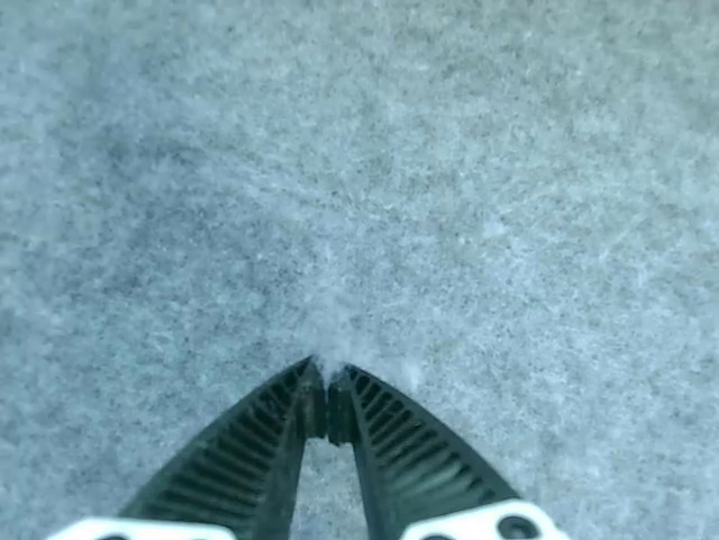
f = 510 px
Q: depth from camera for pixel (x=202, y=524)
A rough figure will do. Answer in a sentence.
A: In camera coordinates, pixel (x=202, y=524) has a depth of 76 millimeters.
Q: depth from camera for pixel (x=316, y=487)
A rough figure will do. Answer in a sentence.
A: In camera coordinates, pixel (x=316, y=487) has a depth of 138 millimeters.
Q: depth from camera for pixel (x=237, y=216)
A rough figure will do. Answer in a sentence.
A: In camera coordinates, pixel (x=237, y=216) has a depth of 149 millimeters.
